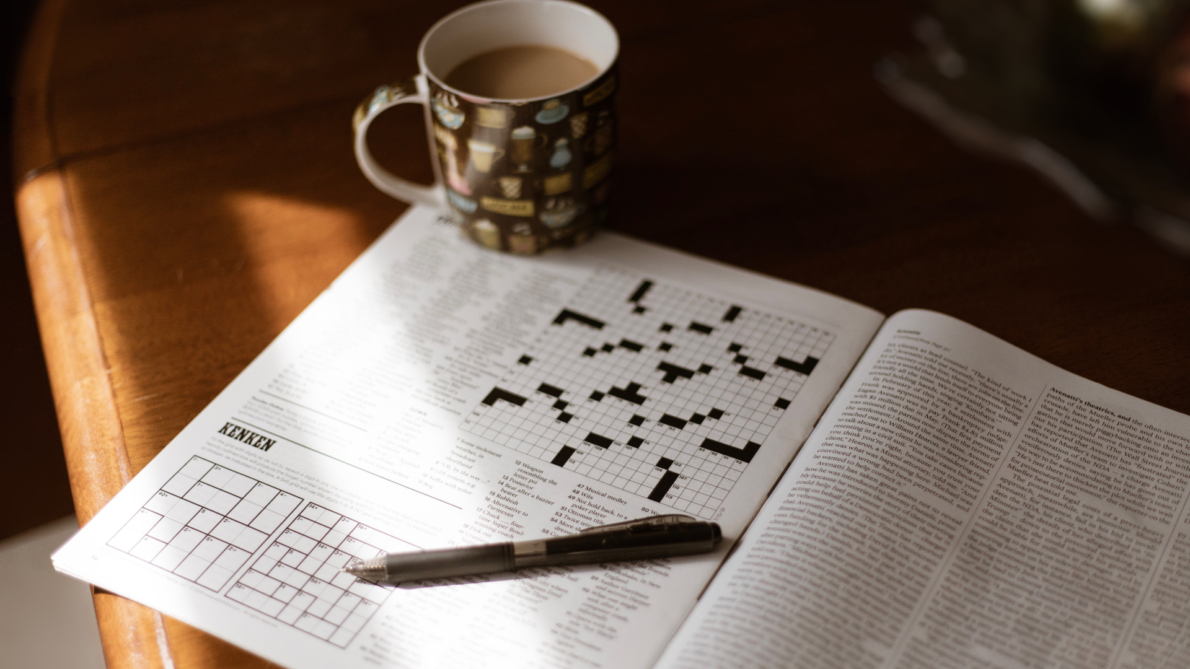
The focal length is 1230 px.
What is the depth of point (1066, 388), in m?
0.52
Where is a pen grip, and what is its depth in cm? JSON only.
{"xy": [449, 562], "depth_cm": 45.6}
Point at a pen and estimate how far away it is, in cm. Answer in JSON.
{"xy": [550, 550], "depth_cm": 46.0}
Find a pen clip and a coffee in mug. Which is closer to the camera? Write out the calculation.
Pen clip: pixel (643, 521), depth ≈ 46.5 cm
Coffee in mug: pixel (521, 73), depth ≈ 56.8 cm
Comparison: 46.5 < 56.8
Answer: pen clip
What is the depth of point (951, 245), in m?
0.58
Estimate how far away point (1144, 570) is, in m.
0.46
